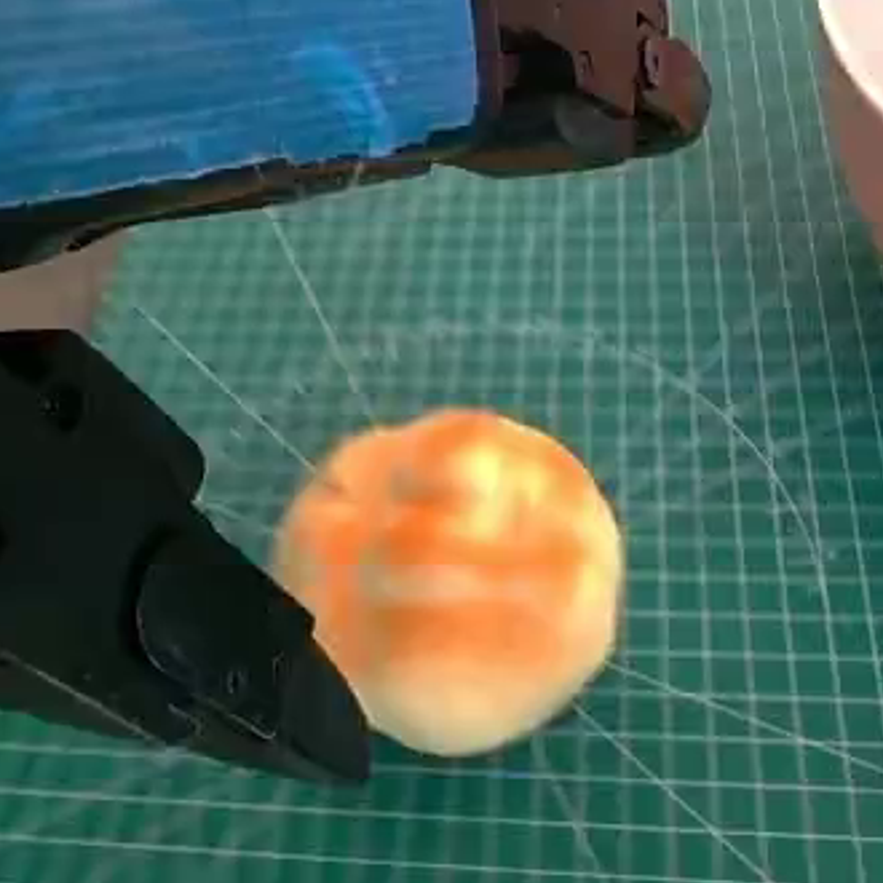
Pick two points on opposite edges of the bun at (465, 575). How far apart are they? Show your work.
Real size ≈ 7.3 cm
Edges: (372, 429), (555, 716)
Apparent size = √((555 - 372)² + (716 - 429)²) = 340 px
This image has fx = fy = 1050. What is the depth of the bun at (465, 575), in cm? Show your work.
Depth = focal length × real size / apparent size = 1050 × 7.3 / 340 = 22.5 cm
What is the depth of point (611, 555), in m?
0.225
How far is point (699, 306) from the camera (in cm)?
31.1
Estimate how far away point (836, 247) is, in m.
0.320
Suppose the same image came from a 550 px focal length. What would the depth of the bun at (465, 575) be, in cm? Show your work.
Depth = focal length × real size / apparent size = 550 × 7.3 / 340 = 11.8 cm
